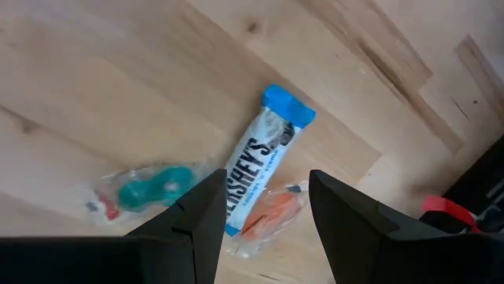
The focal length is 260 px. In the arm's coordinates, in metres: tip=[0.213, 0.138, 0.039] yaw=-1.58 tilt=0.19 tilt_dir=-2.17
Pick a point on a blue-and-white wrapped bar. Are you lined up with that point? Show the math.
Blue-and-white wrapped bar: at (256, 170)
Spot straight below the gripper: (259, 146)
Gap right in the image ≈ -0.002 m
Gap up in the image ≈ -0.014 m
Image right, in the arm's axes = (cos(yaw), sin(yaw)) = (cos(-1.58), sin(-1.58)) = (-0.009, -1.000)
Image up, in the arm's axes = (-sin(yaw), cos(yaw)) = (1.000, -0.009)
Move = gap right · image right + gap up · image up = -0.002 · (-0.009, -1.000) + (-0.014) · (1.000, -0.009) = (-0.014, 0.002) m
Target = tip + move = (0.213, 0.138) + (-0.014, 0.002) = (0.199, 0.140) m
Length of the move = √((-0.014)² + 0.002²) = 0.014 m
Lined up (within 0.02 m)? 0.014 < 0.02, so yes
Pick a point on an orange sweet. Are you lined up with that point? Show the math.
Orange sweet: at (271, 214)
Spot straight below the gripper: (259, 146)
Gap right in the image ≈ 0.013 m
Gap up in the image ≈ -0.060 m
Image right, in the arm's axes = (cos(yaw), sin(yaw)) = (cos(-1.58), sin(-1.58)) = (-0.009, -1.000)
Image up, in the arm's axes = (-sin(yaw), cos(yaw)) = (1.000, -0.009)
Move = gap right · image right + gap up · image up = 0.013 · (-0.009, -1.000) + (-0.060) · (1.000, -0.009) = (-0.060, -0.012) m
Target = tip + move = (0.213, 0.138) + (-0.060, -0.012) = (0.153, 0.126) m
Length of the move = √((-0.060)² + (-0.012)²) = 0.061 m
Lined up (within 0.02 m)? 0.061 ≥ 0.02, so no
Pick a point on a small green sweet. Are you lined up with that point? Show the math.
Small green sweet: at (150, 189)
Spot straight below the gripper: (259, 146)
Gap right in the image ≈ -0.063 m
Gap up in the image ≈ -0.026 m
Image right, in the arm's axes = (cos(yaw), sin(yaw)) = (cos(-1.58), sin(-1.58)) = (-0.009, -1.000)
Image up, in the arm's axes = (-sin(yaw), cos(yaw)) = (1.000, -0.009)
Move = gap right · image right + gap up · image up = -0.063 · (-0.009, -1.000) + (-0.026) · (1.000, -0.009) = (-0.025, 0.063) m
Target = tip + move = (0.213, 0.138) + (-0.025, 0.063) = (0.188, 0.201) m
Length of the move = √((-0.025)² + 0.063²) = 0.068 m
Lined up (within 0.02 m)? 0.068 ≥ 0.02, so no
